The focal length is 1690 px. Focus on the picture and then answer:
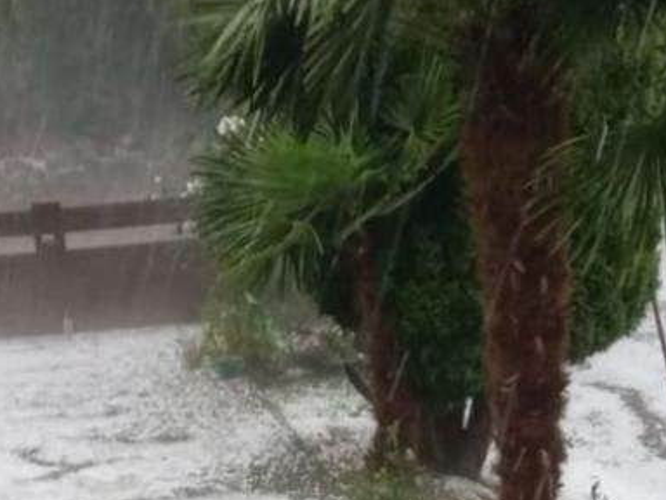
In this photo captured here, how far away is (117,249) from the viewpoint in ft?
33.2

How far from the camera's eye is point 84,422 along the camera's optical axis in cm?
793

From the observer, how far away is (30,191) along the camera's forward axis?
1602 centimetres

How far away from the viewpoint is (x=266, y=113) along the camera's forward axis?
5073 millimetres

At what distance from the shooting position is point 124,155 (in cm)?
1616

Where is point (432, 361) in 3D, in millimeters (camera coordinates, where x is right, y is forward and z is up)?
(397, 6758, -446)

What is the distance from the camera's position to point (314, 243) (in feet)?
21.0

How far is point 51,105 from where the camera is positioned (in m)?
16.0

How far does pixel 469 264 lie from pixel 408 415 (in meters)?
0.82

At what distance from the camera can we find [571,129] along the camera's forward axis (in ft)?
15.9

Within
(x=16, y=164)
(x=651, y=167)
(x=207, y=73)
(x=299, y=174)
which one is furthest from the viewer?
(x=16, y=164)

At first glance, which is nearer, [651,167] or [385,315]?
[651,167]

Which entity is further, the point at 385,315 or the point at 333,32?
the point at 385,315

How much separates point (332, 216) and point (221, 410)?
2.23 m

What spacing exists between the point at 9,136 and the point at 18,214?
5.77m

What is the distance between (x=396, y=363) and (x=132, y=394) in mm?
2146

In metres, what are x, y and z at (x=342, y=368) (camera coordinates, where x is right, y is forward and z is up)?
(0.05, 9.03, -0.63)

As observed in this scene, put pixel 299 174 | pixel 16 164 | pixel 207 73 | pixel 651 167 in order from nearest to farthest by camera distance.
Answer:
pixel 651 167 → pixel 207 73 → pixel 299 174 → pixel 16 164

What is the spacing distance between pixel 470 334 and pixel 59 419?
226cm

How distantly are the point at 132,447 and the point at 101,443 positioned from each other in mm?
147

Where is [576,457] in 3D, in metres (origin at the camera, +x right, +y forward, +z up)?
(0.93, 6.53, -0.80)

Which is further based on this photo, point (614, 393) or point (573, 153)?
point (614, 393)

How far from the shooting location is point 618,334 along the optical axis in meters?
6.34
